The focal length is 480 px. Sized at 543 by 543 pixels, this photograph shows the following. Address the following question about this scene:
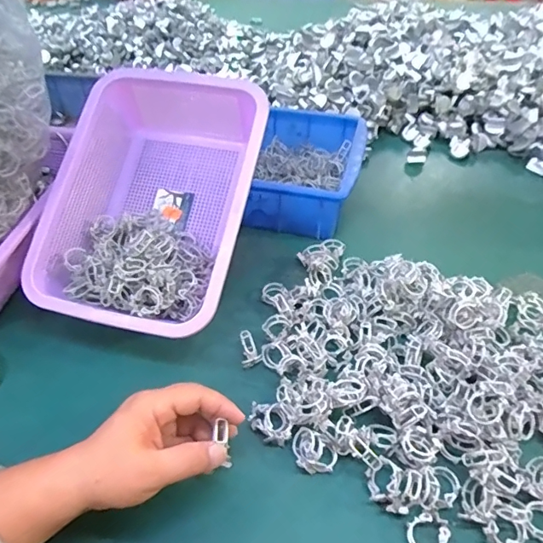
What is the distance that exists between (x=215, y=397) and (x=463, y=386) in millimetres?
211

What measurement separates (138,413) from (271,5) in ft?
3.842

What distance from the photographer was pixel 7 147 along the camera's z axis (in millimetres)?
401

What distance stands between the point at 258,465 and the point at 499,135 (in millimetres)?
573

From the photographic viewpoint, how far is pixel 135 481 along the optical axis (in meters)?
0.298

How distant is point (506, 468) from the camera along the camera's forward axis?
0.357 m

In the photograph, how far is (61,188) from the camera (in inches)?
18.03

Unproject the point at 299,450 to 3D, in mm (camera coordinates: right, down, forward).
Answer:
(22, 143, 380)

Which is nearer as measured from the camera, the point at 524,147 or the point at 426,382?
the point at 426,382

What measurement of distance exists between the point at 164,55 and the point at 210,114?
0.374 metres

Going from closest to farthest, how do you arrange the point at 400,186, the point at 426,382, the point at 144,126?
the point at 426,382, the point at 144,126, the point at 400,186

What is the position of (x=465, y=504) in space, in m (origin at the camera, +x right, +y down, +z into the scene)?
(0.142, 0.171, 0.356)

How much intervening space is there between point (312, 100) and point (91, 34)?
16.16 inches

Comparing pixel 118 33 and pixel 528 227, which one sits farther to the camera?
pixel 118 33

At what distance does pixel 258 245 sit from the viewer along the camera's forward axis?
541 mm

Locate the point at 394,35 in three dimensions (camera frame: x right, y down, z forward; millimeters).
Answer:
(197, -381, 788)

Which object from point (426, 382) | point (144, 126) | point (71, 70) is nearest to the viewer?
point (426, 382)

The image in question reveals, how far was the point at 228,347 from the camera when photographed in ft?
1.481

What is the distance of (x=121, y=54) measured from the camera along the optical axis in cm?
81.1

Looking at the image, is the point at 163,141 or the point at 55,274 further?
the point at 163,141

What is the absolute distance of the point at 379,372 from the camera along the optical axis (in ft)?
1.347

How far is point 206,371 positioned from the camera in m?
0.432

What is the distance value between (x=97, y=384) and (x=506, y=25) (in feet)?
2.766
